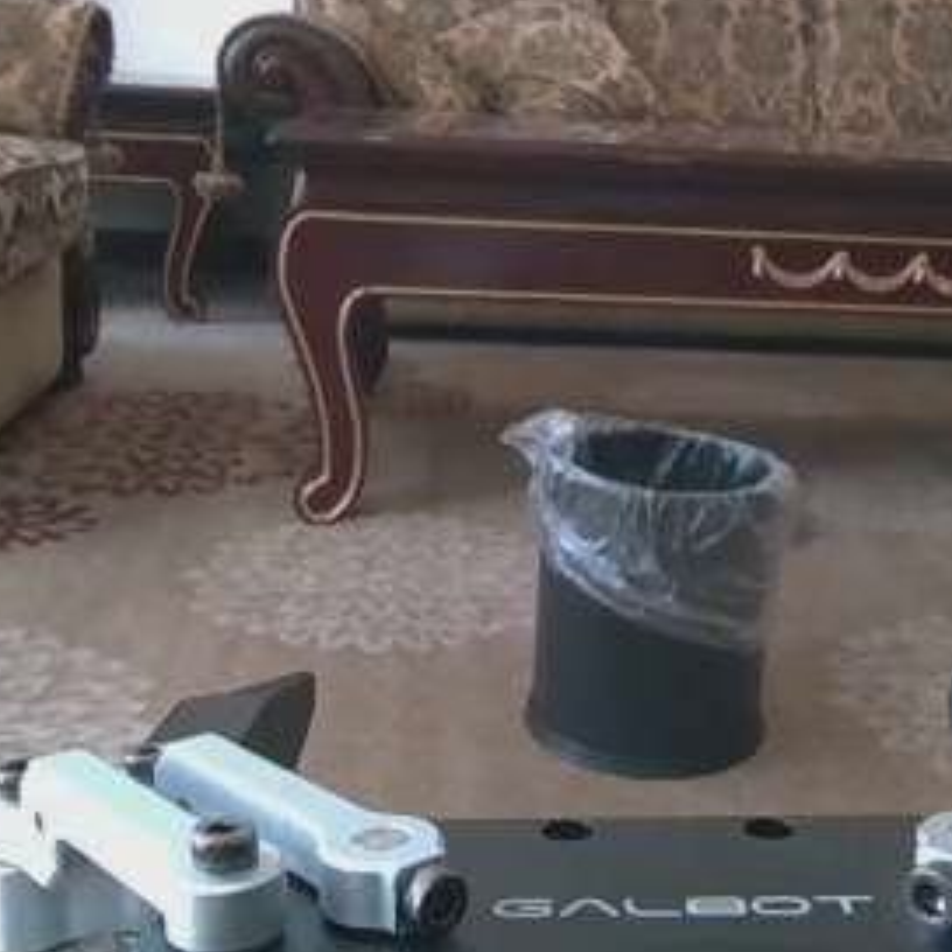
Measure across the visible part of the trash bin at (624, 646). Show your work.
Physical span ≈ 33.1 cm
Edges: (607, 773), (655, 430)
Span in pixels = √((655 - 607)² + (773 - 430)²) = 346 px
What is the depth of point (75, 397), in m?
2.345
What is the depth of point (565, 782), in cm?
120.5
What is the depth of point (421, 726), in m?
1.286
